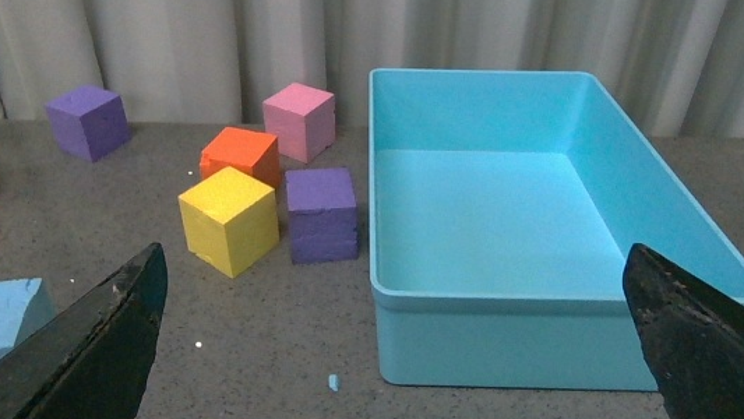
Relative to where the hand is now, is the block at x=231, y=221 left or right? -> Left.
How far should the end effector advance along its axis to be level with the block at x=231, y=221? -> About 28 centimeters.
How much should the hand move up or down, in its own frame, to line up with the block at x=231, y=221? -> 22 centimeters down.
